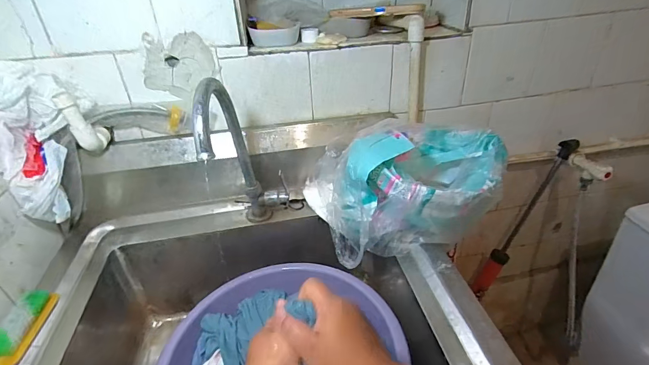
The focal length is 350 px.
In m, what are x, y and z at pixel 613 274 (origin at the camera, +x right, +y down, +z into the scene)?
(0.692, 0.221, 0.826)

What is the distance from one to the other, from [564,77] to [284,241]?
679 mm

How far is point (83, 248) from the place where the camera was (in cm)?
58.7

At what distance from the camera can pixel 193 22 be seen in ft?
1.82

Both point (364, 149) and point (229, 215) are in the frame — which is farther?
point (229, 215)

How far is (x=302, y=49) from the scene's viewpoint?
1.992 ft

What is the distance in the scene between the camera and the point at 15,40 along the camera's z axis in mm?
525

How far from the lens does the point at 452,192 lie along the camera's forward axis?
1.644ft

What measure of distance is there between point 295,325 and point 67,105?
0.46 m

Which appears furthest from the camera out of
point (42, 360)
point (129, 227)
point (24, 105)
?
point (129, 227)

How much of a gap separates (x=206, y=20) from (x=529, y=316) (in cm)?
133.8

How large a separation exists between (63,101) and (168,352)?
387 millimetres

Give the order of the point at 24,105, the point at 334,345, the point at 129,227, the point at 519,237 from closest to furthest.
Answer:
the point at 334,345 → the point at 24,105 → the point at 129,227 → the point at 519,237

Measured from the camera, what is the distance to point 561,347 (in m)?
1.12

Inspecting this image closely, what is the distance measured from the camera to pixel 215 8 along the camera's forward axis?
54.9 cm

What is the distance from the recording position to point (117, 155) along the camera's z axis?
1.995ft

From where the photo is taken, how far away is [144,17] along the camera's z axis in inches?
21.35

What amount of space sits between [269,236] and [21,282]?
354 mm

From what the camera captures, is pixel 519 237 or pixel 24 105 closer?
pixel 24 105

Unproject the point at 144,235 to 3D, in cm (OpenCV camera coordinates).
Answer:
(-30.9, 9.1, 62.1)

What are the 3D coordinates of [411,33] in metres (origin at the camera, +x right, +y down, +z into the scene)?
(0.153, -0.259, 0.613)

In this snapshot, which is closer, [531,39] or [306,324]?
[306,324]

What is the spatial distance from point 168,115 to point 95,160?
142 millimetres
